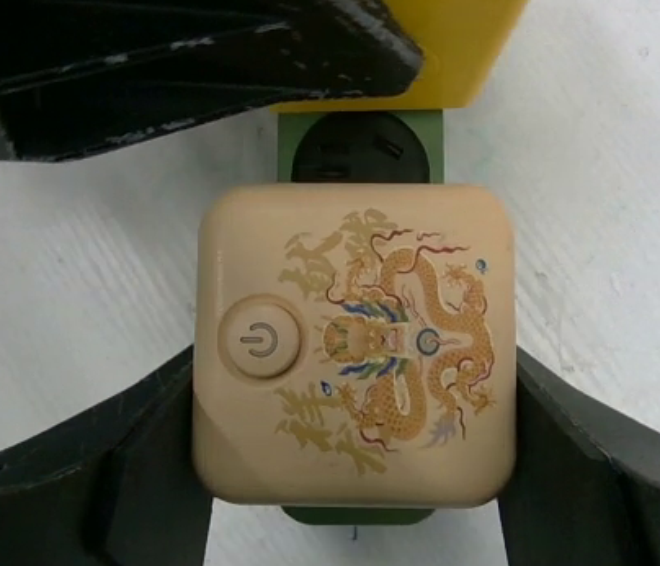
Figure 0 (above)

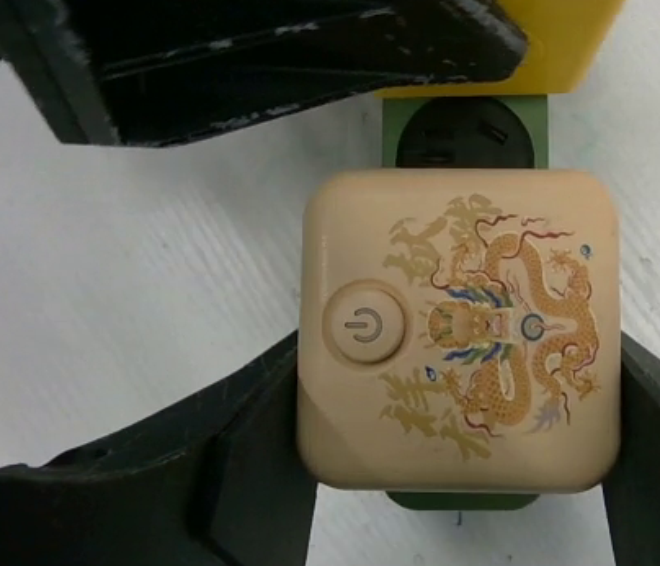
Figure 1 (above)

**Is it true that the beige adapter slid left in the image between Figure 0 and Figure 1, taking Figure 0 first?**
no

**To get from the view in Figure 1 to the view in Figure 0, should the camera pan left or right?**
right

